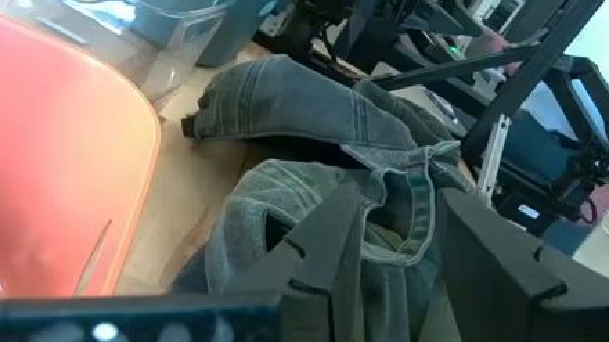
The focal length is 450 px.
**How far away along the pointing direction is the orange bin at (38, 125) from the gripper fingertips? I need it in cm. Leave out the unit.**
8.7

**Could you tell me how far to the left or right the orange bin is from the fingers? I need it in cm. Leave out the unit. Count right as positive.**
-15.4

